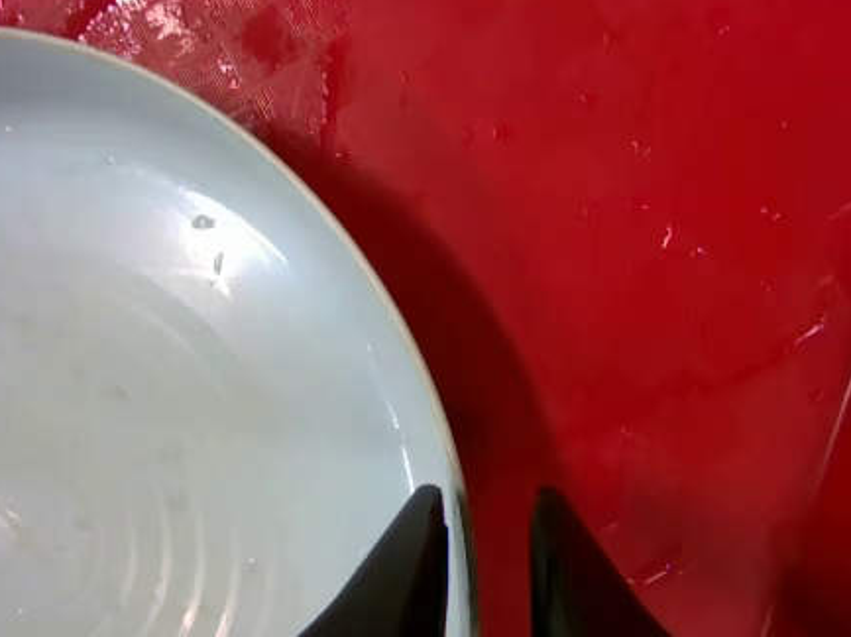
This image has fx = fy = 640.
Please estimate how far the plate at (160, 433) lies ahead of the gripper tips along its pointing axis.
2.7 centimetres.

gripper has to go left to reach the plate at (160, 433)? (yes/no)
Yes.

